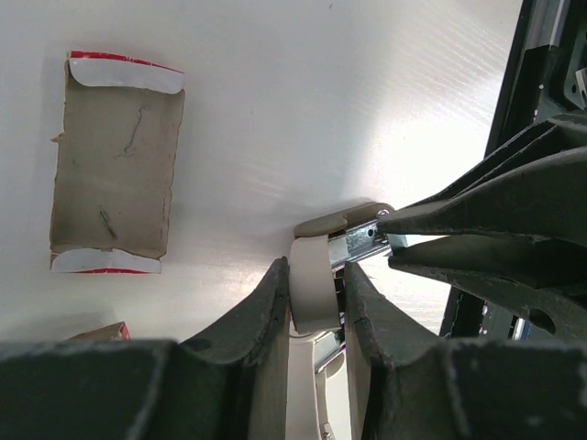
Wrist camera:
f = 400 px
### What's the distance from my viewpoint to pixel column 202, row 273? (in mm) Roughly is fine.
178 mm.

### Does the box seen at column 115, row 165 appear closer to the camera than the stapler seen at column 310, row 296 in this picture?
Nope.

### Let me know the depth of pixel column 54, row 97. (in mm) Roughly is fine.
144 mm.

